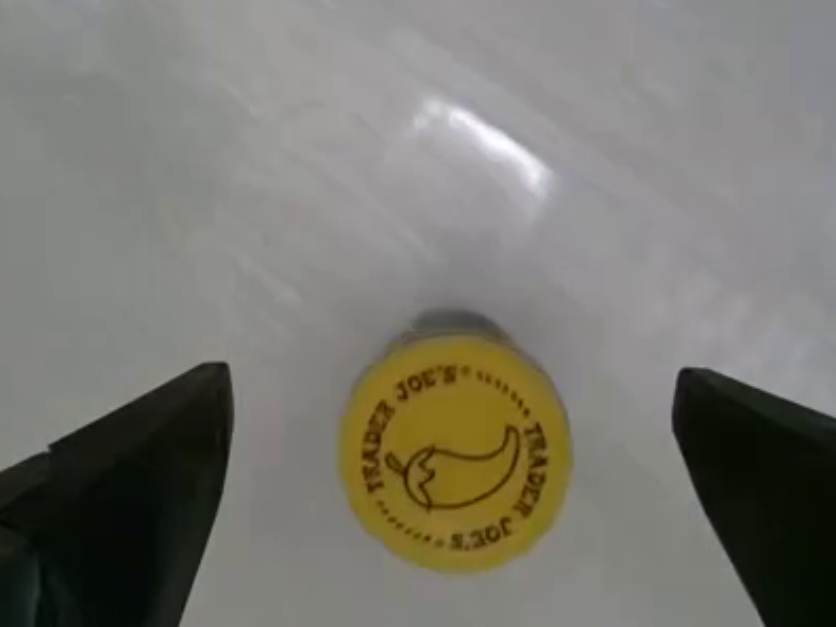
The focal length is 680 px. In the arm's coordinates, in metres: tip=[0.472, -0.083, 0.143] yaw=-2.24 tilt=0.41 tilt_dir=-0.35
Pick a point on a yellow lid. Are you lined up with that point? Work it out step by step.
Yellow lid: at (457, 440)
Spot straight below the gripper: (465, 372)
Offset right in the picture ≈ -0.002 m
Offset up in the picture ≈ -0.013 m
Picture right, in the arm's axes = (cos(yaw), sin(yaw)) = (cos(-2.24), sin(-2.24)) = (-0.620, -0.784)
Picture up, in the arm's axes = (-sin(yaw), cos(yaw)) = (0.784, -0.620)
Move = offset right × picture right + offset up × picture up = -0.002 × (-0.620, -0.784) + (-0.013) × (0.784, -0.620) = (-0.009, 0.010) m
Target = tip + move = (0.472, -0.083) + (-0.009, 0.010) = (0.463, -0.073) m
Length of the move = √((-0.009)² + 0.010²) = 0.013 m
Lined up (within 0.02 m)? 0.013 < 0.02, so yes
